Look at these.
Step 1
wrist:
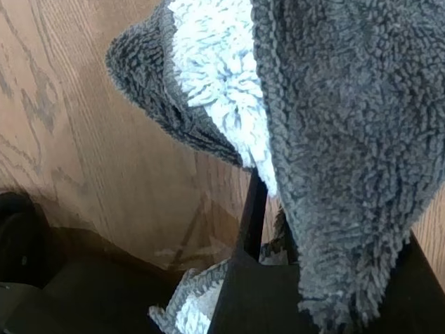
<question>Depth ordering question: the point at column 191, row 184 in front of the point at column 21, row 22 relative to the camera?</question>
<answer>No.</answer>
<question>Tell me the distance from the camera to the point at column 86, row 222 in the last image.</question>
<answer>56.3 cm.</answer>
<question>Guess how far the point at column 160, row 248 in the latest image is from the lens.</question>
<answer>56.9 cm.</answer>
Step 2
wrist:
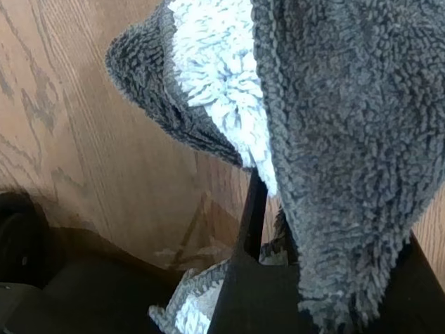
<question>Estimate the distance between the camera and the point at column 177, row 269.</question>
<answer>57.9 cm.</answer>
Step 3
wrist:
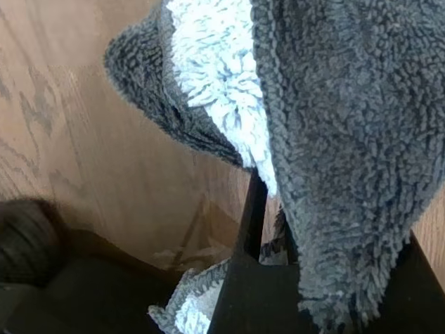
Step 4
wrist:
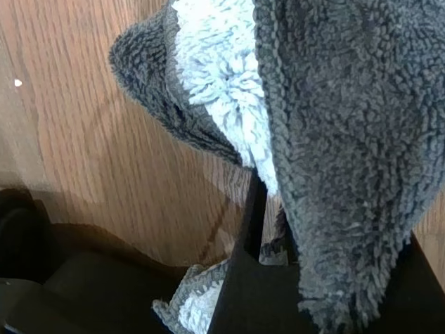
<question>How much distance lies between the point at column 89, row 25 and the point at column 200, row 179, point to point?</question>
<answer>19.7 cm.</answer>
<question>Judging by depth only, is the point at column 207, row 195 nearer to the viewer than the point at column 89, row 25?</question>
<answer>No.</answer>
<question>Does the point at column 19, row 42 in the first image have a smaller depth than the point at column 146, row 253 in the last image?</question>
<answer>Yes.</answer>
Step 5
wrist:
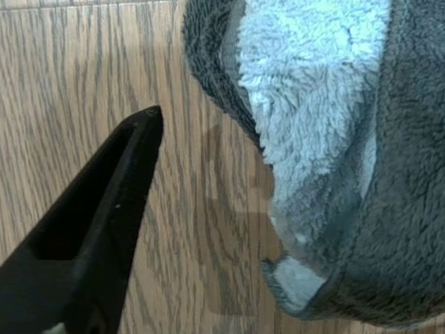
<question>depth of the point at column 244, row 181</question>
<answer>20.2 cm.</answer>
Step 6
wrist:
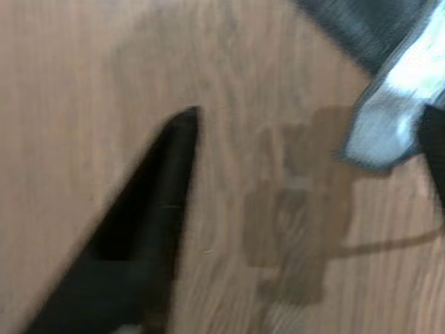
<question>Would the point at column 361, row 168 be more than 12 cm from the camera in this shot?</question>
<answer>Yes.</answer>
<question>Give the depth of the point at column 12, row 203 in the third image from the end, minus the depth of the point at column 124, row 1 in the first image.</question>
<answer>8.5 cm.</answer>
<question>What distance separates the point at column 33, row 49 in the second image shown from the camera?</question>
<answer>46.4 cm.</answer>
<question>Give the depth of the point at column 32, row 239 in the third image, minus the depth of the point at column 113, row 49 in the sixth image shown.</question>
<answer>24.5 cm.</answer>
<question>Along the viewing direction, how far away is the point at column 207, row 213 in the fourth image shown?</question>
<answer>53.7 cm.</answer>
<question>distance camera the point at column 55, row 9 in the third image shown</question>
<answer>44.2 cm.</answer>
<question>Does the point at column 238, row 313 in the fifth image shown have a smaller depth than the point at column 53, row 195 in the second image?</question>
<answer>Yes.</answer>
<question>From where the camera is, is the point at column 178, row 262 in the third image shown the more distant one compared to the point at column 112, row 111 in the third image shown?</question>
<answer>Yes.</answer>
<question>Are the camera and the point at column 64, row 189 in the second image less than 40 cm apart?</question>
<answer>No.</answer>
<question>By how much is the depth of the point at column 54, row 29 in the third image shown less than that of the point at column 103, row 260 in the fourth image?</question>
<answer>6.9 cm.</answer>
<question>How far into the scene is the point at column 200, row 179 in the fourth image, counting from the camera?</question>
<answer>51.6 cm.</answer>
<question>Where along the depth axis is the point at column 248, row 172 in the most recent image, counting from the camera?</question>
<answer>27.8 cm.</answer>
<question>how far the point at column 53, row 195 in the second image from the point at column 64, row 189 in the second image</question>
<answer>1.7 cm.</answer>
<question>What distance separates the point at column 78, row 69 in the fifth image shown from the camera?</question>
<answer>20.8 cm.</answer>
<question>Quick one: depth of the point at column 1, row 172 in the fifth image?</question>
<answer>23.1 cm.</answer>
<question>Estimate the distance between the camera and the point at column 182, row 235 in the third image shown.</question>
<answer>55.6 cm.</answer>
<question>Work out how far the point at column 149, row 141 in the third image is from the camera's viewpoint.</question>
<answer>50.0 cm.</answer>
